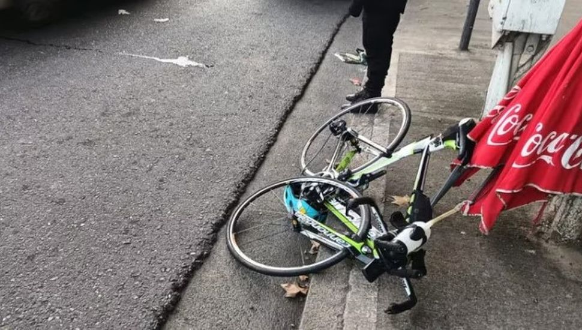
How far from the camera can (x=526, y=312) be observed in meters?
2.46

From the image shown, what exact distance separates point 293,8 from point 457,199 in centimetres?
569

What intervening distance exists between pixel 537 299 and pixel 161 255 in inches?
82.5

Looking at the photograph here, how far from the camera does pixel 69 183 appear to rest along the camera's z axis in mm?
3537

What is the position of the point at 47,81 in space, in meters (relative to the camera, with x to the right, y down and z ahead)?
(-2.55, -0.87, 5.10)

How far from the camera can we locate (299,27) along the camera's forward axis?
7.20m

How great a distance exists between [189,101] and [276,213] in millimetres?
2027

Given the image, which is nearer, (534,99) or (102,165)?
(534,99)

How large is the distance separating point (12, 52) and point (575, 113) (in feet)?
19.2

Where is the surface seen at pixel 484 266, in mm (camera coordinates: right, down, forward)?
(1086, 571, 2744)

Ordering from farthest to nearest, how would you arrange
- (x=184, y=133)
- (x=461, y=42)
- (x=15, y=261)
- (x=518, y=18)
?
(x=461, y=42) → (x=184, y=133) → (x=518, y=18) → (x=15, y=261)

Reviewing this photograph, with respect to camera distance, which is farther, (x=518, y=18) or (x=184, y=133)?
(x=184, y=133)

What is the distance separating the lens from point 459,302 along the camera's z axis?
2523 mm

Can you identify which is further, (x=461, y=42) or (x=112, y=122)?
(x=461, y=42)

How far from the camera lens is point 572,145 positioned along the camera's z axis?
7.50ft

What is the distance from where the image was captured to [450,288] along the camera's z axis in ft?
8.55

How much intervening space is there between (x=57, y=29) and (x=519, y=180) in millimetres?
6288

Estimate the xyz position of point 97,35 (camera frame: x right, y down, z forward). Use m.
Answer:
(-2.57, -1.73, 6.50)

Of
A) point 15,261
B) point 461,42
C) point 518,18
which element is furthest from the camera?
point 461,42

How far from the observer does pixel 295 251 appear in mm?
3041

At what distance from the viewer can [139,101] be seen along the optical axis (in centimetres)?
482

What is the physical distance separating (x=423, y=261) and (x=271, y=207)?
122 cm

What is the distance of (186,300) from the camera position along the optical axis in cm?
267
